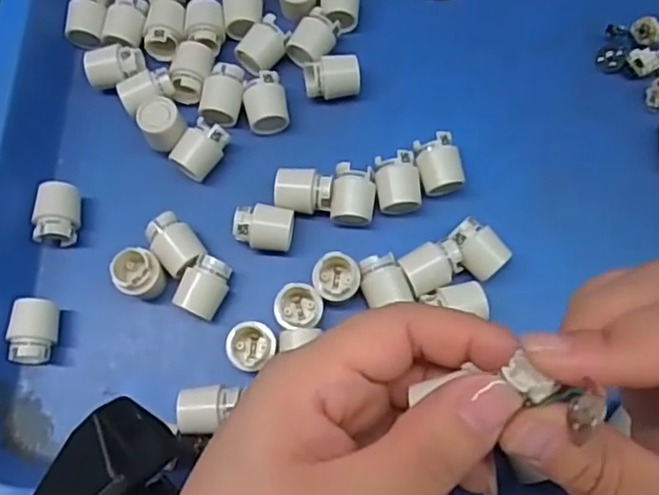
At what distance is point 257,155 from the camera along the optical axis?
337mm

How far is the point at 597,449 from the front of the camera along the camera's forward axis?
16.7cm

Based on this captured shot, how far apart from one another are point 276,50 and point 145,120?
0.079 metres

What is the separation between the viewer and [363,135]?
343 millimetres

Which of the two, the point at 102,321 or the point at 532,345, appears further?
the point at 102,321

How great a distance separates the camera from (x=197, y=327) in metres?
0.312

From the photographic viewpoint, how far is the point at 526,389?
0.542ft

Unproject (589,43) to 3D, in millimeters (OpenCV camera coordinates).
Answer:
(142, -111, 359)

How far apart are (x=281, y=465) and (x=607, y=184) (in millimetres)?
242

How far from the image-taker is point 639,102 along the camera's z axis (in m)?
0.347

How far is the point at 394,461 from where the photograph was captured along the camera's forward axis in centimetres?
16.7

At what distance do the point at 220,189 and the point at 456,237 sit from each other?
12.1 centimetres

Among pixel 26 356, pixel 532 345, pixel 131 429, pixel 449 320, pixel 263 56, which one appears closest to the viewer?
pixel 532 345

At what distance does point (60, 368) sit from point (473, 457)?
220 mm

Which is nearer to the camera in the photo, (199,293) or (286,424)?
(286,424)

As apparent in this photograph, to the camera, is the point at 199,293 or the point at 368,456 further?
the point at 199,293

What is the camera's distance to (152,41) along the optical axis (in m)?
0.343

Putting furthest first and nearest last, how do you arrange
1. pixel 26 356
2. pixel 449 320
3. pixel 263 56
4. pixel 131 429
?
pixel 263 56 > pixel 26 356 > pixel 131 429 > pixel 449 320

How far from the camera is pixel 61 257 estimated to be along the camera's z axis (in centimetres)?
32.7

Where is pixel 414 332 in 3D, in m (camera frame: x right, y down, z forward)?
(0.024, 0.024, 0.185)

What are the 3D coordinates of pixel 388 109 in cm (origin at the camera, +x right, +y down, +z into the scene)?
(3.1, -7.3, 34.7)

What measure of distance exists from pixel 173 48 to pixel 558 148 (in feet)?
0.684

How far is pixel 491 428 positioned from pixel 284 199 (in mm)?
173
